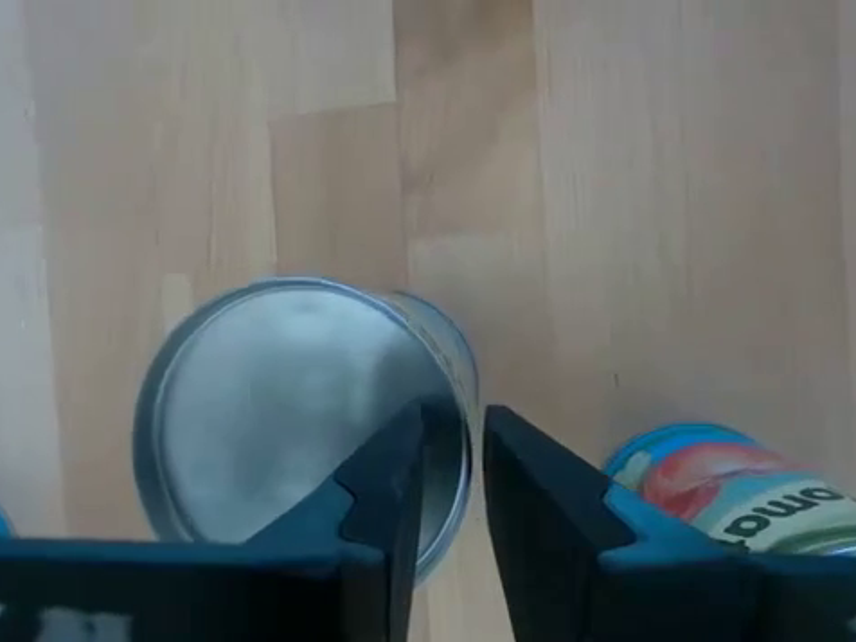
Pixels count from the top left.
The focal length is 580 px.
hand-cam up/down offset from the tool axis to the tomato can at pixel (757, 502) (millimetres) ... 20 down
the tomato can at pixel (757, 502) left-right relation to gripper ... right
